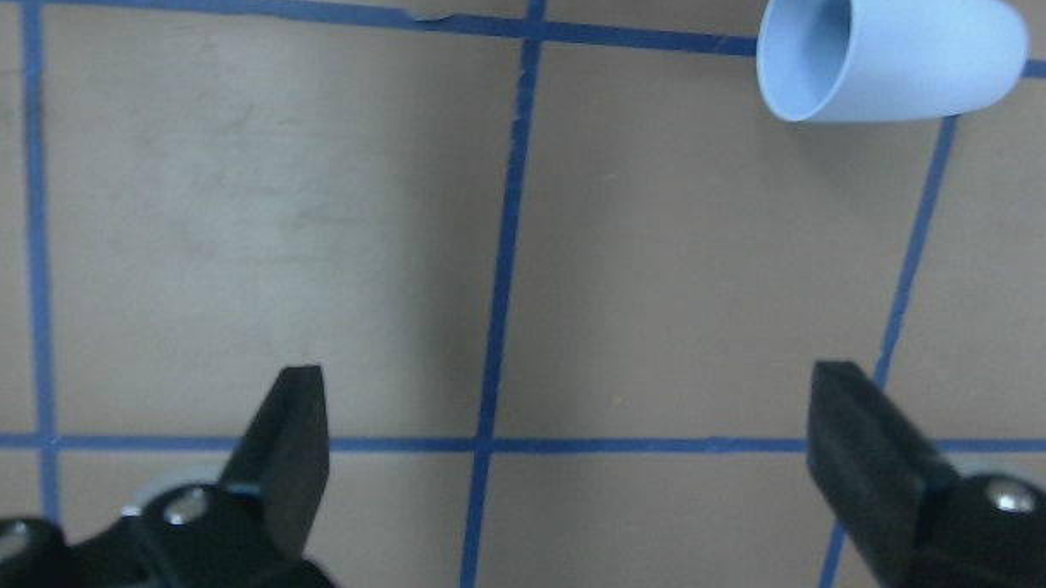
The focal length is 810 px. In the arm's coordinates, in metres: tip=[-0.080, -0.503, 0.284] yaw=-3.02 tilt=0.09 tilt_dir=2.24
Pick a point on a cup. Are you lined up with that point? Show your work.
Cup: at (864, 40)
Where the gripper would land: (516, 113)
Gap right in the picture ≈ 0.148 m
Gap up in the picture ≈ 0.041 m
Picture right, in the arm's axes = (cos(yaw), sin(yaw)) = (cos(-3.02), sin(-3.02)) = (-0.993, -0.121)
Picture up, in the arm's axes = (-sin(yaw), cos(yaw)) = (0.121, -0.993)
Move = gap right × picture right + gap up × picture up = 0.148 × (-0.993, -0.121) + 0.041 × (0.121, -0.993) = (-0.142, -0.059) m
Goal = tip + move = (-0.080, -0.503) + (-0.142, -0.059) = (-0.222, -0.562) m
Length of the move = √((-0.142)² + (-0.059)²) = 0.154 m
Lined up (within 0.02 m)? 0.154 ≥ 0.02, so no
